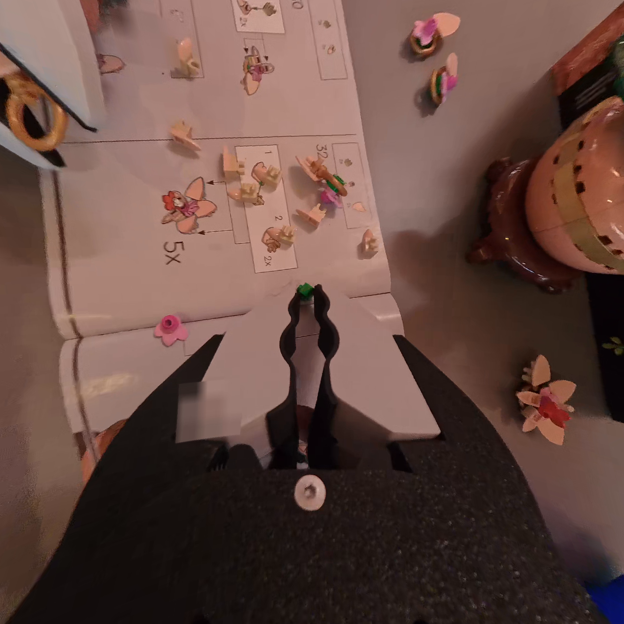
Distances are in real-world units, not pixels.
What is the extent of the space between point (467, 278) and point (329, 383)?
14.5cm

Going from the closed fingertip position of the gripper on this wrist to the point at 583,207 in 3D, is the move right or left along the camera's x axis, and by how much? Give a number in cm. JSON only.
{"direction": "right", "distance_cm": 11.8}

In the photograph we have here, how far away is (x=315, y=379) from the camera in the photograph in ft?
0.495

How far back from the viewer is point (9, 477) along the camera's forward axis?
124 millimetres

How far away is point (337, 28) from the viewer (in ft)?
0.546

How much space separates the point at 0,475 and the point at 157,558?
0.153 meters

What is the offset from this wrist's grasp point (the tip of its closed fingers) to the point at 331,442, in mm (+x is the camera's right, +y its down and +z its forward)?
(12, 82, 0)

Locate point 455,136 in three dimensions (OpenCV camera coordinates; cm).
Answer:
(9.7, -12.0, 17.8)

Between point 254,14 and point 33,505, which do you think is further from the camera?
point 254,14

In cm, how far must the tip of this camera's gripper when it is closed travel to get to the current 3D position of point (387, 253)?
5.9

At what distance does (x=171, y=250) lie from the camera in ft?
0.462

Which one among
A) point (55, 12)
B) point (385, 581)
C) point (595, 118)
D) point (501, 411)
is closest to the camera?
point (385, 581)

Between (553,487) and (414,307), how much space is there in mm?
154

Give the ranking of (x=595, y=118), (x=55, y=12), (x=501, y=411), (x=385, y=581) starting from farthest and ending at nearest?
(x=501, y=411) → (x=595, y=118) → (x=55, y=12) → (x=385, y=581)

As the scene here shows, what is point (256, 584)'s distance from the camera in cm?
3.9

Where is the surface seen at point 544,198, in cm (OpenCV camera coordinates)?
(11.2, -5.5, 12.6)

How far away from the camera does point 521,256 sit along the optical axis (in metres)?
0.153

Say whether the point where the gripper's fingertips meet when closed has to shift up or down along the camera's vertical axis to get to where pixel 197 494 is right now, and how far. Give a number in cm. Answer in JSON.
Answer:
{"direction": "down", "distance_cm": 4.4}

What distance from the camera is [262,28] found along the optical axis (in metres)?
0.158

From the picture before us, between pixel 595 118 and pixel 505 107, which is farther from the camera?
pixel 505 107

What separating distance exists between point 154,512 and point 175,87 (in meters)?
0.196

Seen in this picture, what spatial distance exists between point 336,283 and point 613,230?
12.2 centimetres

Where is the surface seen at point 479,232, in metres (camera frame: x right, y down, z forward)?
(0.113, -0.054, 0.177)

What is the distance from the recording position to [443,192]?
0.571 feet

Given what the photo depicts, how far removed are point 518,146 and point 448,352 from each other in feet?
0.516

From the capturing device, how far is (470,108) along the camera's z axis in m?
0.182

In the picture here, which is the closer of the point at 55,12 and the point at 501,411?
the point at 55,12
